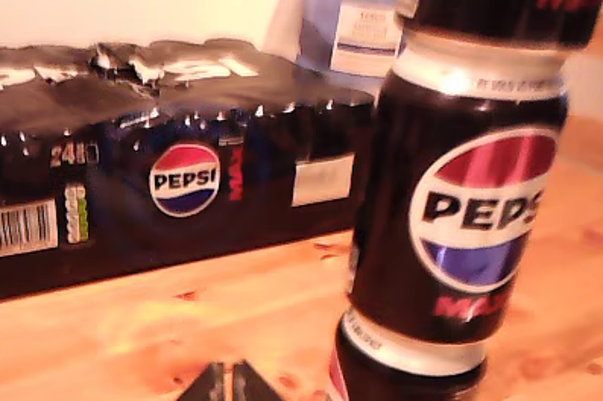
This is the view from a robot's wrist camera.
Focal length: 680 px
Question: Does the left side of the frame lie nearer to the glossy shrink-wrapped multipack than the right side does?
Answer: Yes.

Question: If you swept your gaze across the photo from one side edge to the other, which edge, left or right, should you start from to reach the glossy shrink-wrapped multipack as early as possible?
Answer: Left.

